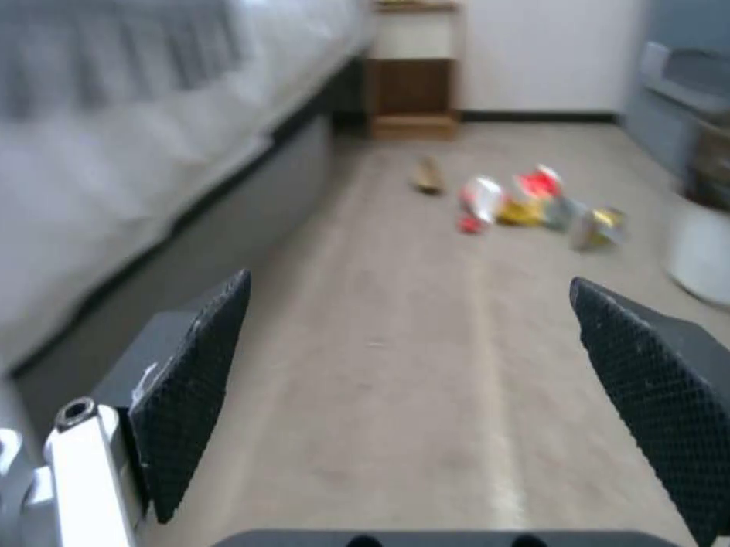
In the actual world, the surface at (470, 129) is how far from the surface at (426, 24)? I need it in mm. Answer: 506 millimetres
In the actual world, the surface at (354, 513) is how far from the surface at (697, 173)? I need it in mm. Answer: 867 millimetres
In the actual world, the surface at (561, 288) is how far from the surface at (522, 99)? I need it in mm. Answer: 1307 millimetres
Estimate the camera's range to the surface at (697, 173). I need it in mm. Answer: 790 millimetres
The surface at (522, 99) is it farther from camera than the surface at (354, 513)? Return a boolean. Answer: True
